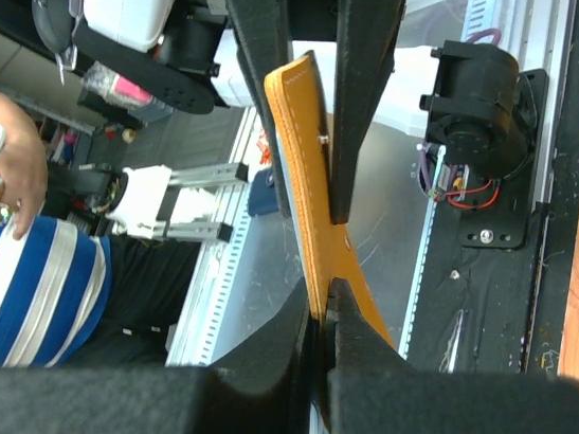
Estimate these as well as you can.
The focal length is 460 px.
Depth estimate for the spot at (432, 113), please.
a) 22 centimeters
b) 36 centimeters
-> b
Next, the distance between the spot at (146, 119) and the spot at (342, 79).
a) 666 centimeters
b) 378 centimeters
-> b
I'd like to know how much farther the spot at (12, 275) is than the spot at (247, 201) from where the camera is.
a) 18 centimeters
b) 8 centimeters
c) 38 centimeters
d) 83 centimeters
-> a
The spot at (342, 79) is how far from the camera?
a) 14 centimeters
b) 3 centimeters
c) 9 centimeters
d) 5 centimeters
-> a
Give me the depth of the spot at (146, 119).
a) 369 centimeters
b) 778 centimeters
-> a
